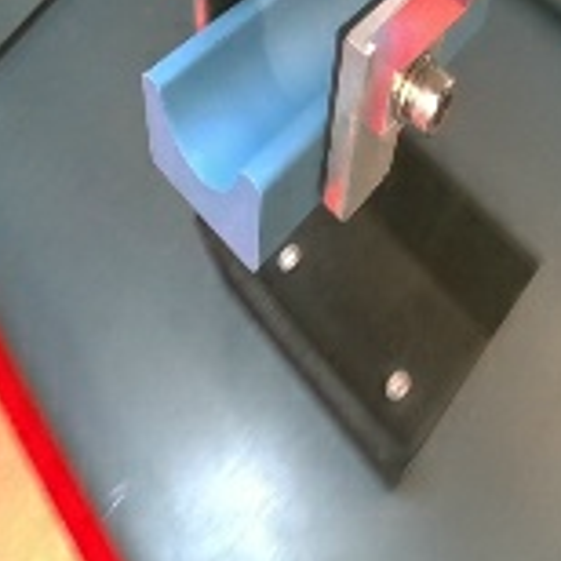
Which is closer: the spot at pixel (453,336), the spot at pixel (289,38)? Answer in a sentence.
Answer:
Comparing how far the spot at pixel (453,336) and the spot at pixel (289,38) are from the camera, the nearer is the spot at pixel (289,38).
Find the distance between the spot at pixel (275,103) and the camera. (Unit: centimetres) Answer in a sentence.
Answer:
In this image, the depth of the spot at pixel (275,103) is roughly 14.7 cm.
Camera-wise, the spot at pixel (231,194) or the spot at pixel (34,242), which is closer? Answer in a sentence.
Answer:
Looking at the spot at pixel (231,194) and the spot at pixel (34,242), what sits nearer the lens is the spot at pixel (231,194).
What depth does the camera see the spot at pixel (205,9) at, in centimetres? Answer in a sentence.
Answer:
The camera is separated from the spot at pixel (205,9) by 14.5 cm.
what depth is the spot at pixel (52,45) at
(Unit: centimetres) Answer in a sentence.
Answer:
The estimated depth of the spot at pixel (52,45) from the camera is 37.9 cm.
